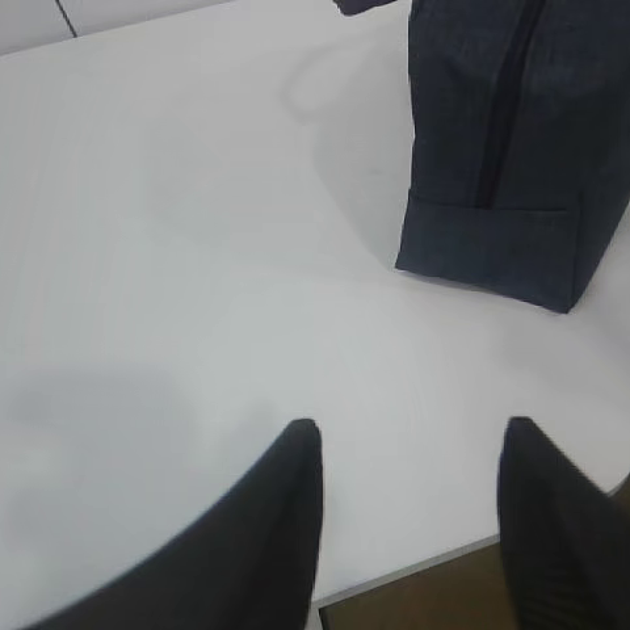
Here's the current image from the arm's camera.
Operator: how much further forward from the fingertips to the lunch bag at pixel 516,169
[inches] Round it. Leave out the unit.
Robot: 10
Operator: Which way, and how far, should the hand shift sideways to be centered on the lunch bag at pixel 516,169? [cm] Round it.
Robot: right: 6
